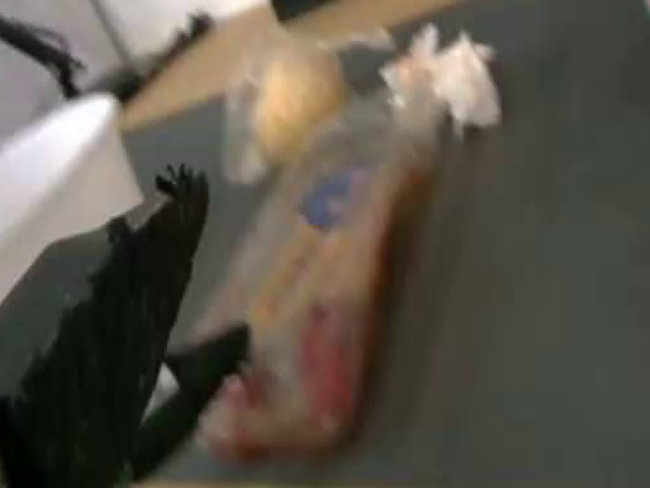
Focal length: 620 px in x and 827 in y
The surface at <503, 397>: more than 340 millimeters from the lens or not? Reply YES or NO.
NO
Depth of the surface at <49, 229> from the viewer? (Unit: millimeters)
Its depth is about 422 millimeters.
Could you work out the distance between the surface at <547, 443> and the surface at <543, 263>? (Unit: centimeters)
I'd say 8.2 centimeters.
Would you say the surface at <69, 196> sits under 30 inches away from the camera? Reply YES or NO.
YES
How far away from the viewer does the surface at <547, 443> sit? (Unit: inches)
The depth is 9.4 inches.
